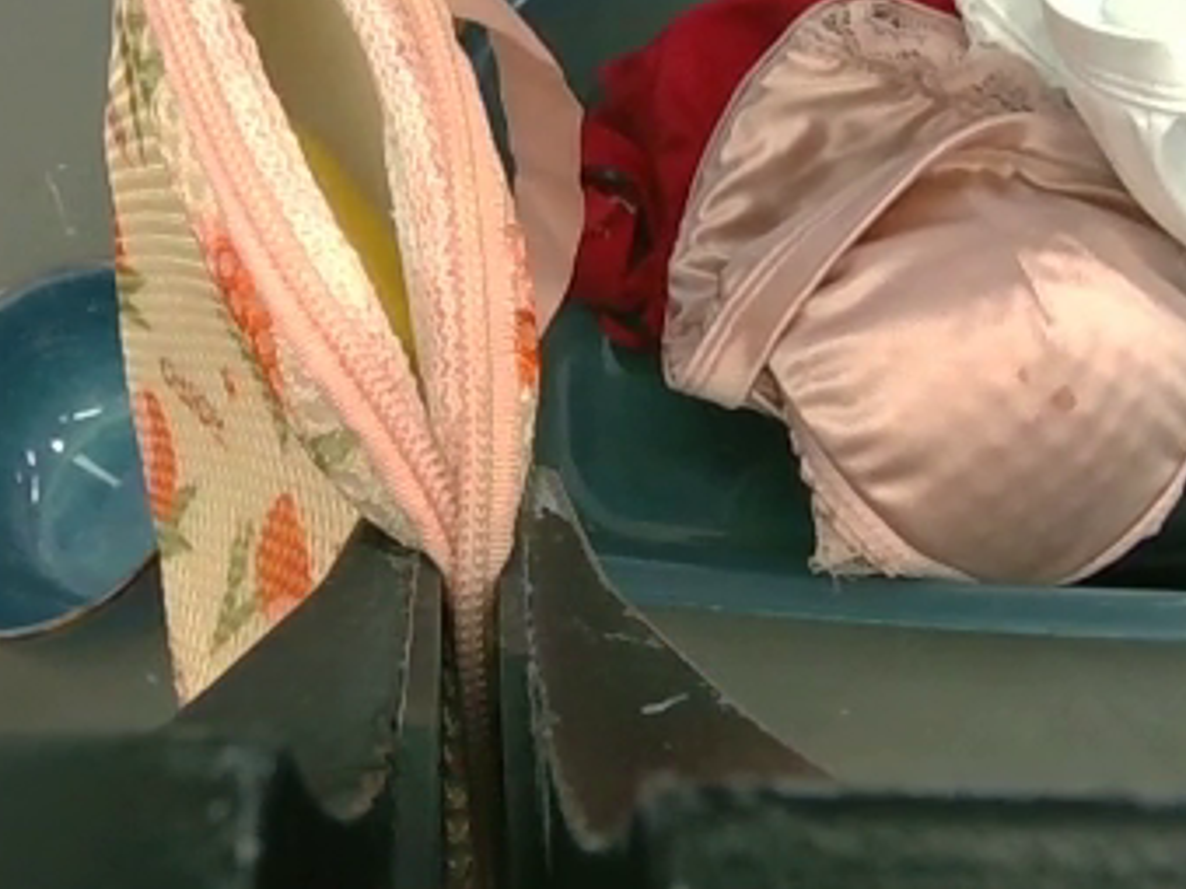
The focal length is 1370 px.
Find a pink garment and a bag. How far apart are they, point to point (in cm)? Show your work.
Pink garment: at (921, 271), depth: about 33.7 cm
Bag: at (337, 288), depth: about 10.9 cm
Offset in the image plane: about 12.3 cm
Depth offset = 33.7 - 10.9 = 22.8 cm
Total distance = sqrt(offset in the image plane^2 + depth offset^2) = sqrt(12.3^2 + 22.8^2) = 25.9 cm
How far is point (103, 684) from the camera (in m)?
0.494
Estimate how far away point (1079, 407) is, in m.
0.326
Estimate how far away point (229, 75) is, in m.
0.117
